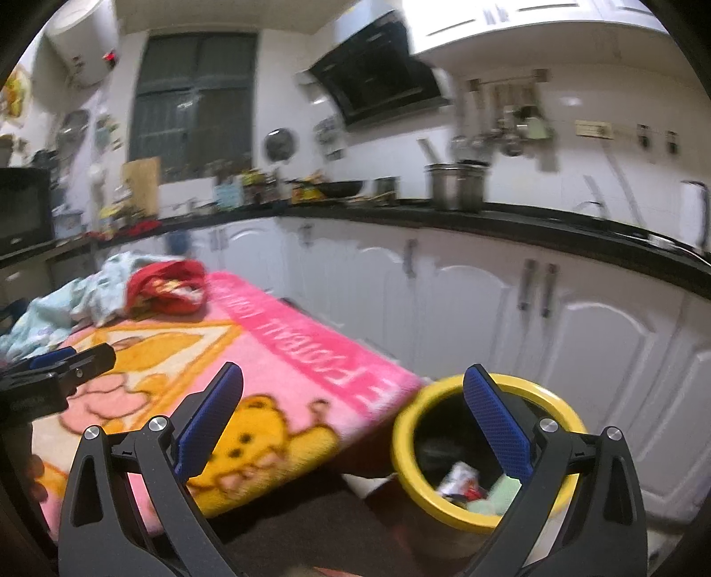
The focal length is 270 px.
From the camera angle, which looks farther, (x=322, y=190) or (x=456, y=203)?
(x=322, y=190)

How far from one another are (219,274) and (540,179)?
1.312 meters

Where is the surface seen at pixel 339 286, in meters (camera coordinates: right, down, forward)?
(-0.063, -0.023, 1.289)

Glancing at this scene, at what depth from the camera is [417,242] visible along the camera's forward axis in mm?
834

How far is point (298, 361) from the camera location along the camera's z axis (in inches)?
14.90

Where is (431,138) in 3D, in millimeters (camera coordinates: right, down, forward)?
(427, -831, 1276)

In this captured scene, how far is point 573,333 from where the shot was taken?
0.470 meters

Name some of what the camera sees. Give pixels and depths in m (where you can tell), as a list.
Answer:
- pale blue garment (76,306)
- pot (453,187): 0.849 m
- green scrap (502,488)
- yellow-rimmed trash bin (402,426): 0.309 m
- red cloth (169,289): 0.473 m

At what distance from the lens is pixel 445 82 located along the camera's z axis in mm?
1023

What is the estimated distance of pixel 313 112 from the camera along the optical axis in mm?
2168

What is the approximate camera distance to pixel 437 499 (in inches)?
7.88

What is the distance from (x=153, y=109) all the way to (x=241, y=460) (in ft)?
8.842

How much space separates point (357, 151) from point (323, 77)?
0.623 meters

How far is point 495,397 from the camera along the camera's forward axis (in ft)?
0.275

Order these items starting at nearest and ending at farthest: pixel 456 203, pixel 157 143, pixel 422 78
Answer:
pixel 456 203, pixel 422 78, pixel 157 143

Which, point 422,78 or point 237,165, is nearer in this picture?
point 422,78

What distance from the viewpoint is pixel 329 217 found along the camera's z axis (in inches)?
48.28

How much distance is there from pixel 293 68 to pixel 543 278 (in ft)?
9.014
